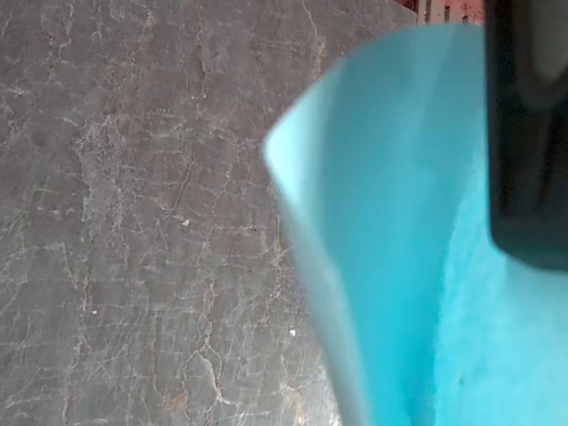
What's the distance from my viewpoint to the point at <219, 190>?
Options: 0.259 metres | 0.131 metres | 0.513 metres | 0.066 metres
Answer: 0.513 metres
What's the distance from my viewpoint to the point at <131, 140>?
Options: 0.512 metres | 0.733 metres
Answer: 0.512 metres
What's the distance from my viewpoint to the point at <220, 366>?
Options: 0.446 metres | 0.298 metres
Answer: 0.446 metres
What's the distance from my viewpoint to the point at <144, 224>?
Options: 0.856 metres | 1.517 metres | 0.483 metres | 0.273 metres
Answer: 0.483 metres
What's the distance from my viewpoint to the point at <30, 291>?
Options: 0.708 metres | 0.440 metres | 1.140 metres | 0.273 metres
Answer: 0.440 metres
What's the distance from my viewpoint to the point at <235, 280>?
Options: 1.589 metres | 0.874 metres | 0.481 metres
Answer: 0.481 metres
